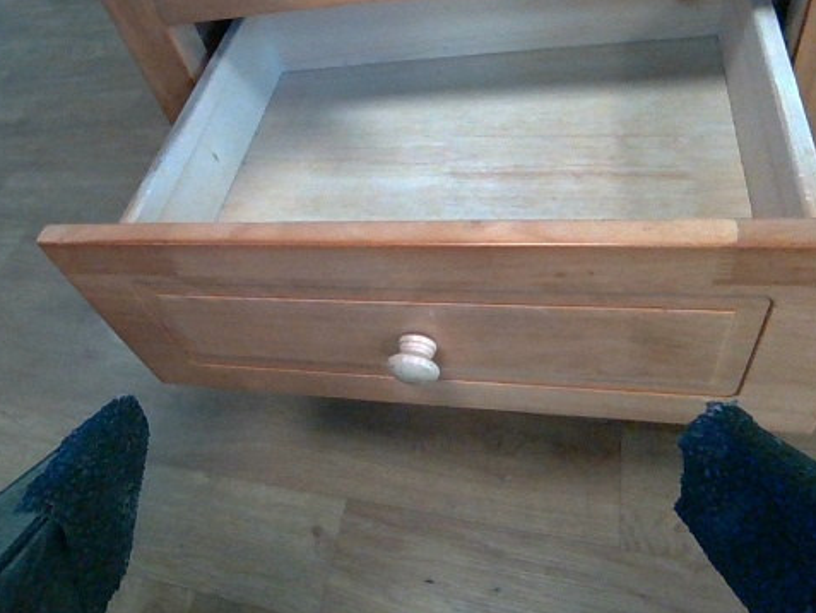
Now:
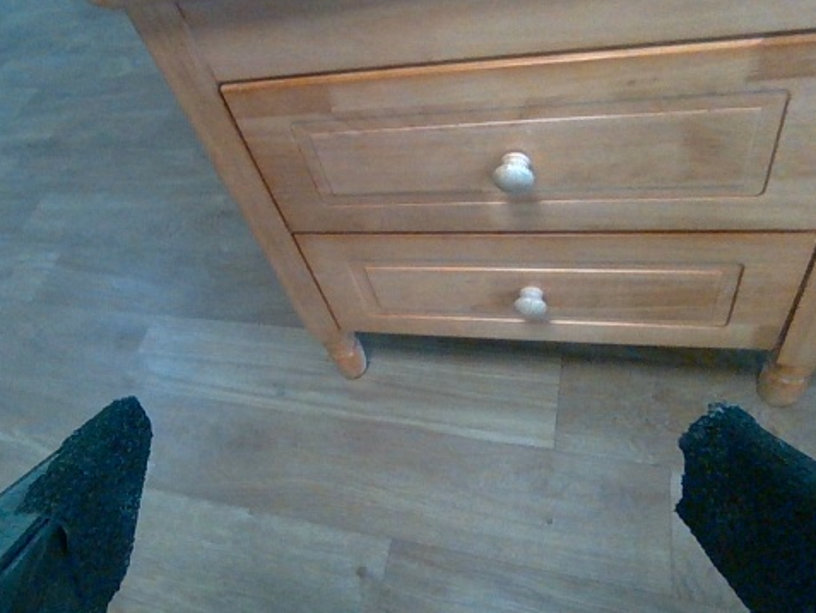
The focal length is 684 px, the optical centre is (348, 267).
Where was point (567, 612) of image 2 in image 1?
[517, 565]
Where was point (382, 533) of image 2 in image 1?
[338, 493]
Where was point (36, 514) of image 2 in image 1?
on the gripper
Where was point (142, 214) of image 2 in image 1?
[110, 191]
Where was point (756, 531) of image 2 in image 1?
on the gripper
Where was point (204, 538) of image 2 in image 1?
[161, 502]
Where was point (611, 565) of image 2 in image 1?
[561, 520]
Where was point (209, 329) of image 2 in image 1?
hidden
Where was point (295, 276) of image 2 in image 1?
hidden
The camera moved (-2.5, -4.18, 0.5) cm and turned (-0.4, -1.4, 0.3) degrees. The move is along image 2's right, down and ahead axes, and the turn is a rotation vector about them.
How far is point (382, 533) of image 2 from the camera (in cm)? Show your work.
Same point in image 1: (338, 493)
Lens distortion: small
With the camera's turn undone = (338, 493) rotated by (0.4, 1.4, -0.3) degrees = (356, 488)
Shift in y = 488 - 533 = -45 px
Pixels from centre = 488 - 267 = 221 px
Depth = (focal length · move down - pixels from centre · move ahead) / shift = (684 · (-4.18) - 221 · 0.5) / (-45) = (-2859.12 - 110.5) / (-45) = -2969.62 / (-45) = 66.0 cm
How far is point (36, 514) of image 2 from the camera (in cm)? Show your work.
Same point in image 1: it moves with the camera, so can't triangulate
Estimated depth ≈ 7.3 cm
